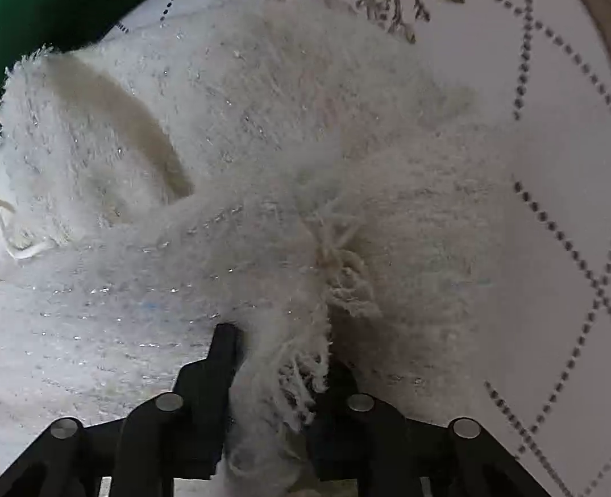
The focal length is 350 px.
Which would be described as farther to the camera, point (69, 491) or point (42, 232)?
point (42, 232)

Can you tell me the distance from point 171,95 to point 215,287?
7.4 centimetres

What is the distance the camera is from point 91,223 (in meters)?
0.115

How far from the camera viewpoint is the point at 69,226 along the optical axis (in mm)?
117

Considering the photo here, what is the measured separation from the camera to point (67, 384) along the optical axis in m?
0.113

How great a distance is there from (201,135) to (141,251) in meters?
0.045

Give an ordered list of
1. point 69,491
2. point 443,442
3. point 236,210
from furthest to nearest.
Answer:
point 236,210 > point 443,442 > point 69,491

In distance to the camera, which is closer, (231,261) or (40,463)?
(40,463)

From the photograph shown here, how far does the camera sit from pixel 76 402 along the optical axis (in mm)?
110

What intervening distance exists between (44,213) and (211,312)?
0.091m

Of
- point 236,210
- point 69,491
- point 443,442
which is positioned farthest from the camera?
point 236,210

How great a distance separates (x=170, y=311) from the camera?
10.8 centimetres

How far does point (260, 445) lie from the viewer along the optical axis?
0.264 ft

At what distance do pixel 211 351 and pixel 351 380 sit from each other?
0.040 meters

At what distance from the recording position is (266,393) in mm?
81

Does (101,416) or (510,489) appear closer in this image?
(510,489)

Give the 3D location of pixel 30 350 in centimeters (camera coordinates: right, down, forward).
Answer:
(-12.4, 4.8, 11.8)

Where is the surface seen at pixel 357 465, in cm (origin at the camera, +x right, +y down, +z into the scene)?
(1.3, 4.9, 6.7)

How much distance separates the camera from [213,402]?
0.256ft

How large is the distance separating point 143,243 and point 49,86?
9.3 cm

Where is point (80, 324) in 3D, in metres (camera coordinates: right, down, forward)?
(-0.088, 0.031, 0.114)

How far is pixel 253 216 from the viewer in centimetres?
10.4

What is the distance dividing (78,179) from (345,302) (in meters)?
0.111
